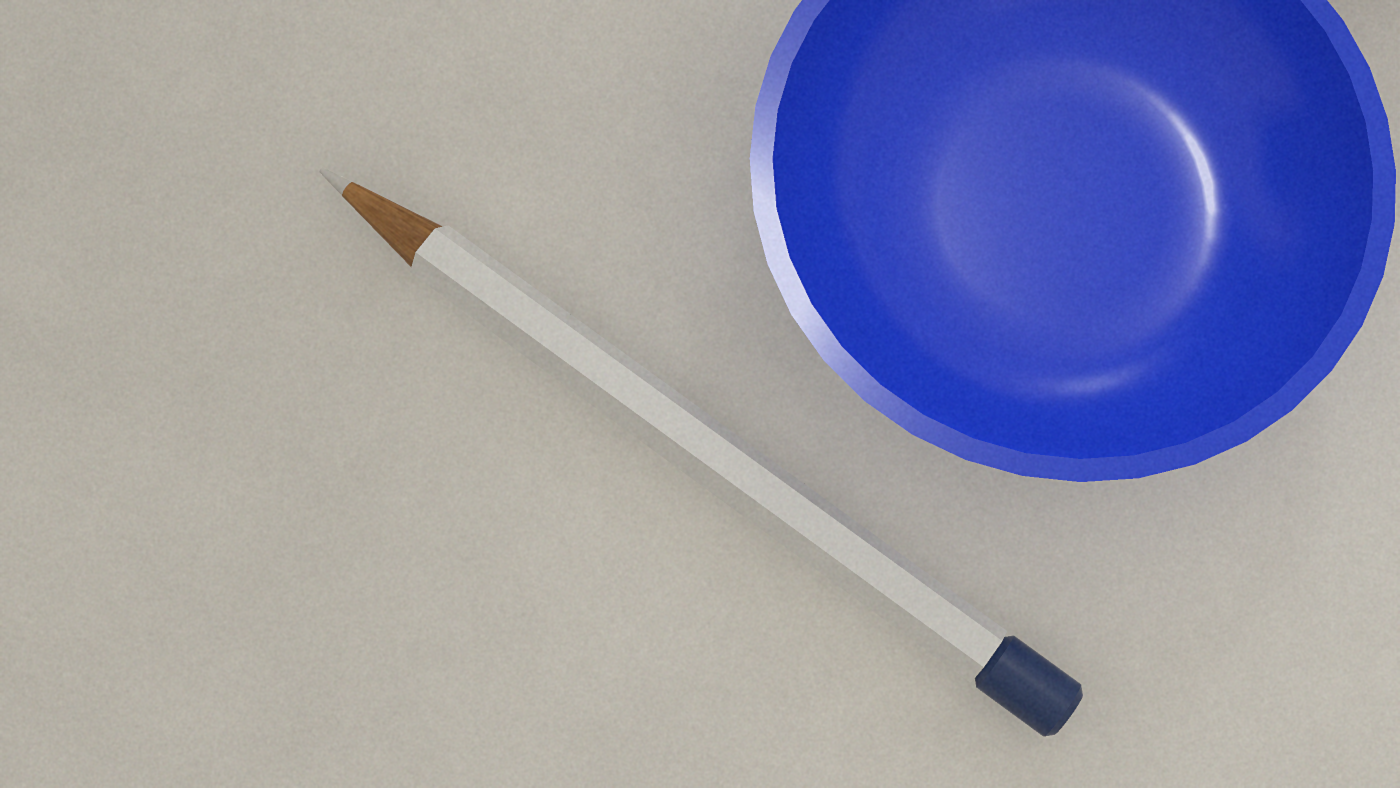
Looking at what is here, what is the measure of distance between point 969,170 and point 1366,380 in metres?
0.063

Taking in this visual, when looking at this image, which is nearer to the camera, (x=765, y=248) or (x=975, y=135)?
(x=765, y=248)

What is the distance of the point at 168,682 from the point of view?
258 mm

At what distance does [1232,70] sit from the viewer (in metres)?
0.269

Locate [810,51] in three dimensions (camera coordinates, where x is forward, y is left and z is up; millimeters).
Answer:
(259, -15, 46)

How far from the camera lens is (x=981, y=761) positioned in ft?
0.838

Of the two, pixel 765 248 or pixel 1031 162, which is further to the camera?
pixel 1031 162

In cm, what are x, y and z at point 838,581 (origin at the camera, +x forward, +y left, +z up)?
(25.6, -1.9, -2.5)

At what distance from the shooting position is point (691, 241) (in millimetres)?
272

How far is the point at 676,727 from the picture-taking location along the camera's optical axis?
25.6cm

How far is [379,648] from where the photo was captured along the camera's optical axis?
0.259m

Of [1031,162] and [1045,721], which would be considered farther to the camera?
[1031,162]

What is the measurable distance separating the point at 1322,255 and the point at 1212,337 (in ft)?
0.059

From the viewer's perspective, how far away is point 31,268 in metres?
0.271

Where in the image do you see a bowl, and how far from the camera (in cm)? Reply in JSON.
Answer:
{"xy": [1075, 217], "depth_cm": 26.9}

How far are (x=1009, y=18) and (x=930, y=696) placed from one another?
9.7 centimetres

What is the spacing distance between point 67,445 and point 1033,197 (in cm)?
13.9

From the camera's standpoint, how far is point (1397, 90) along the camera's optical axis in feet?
0.910
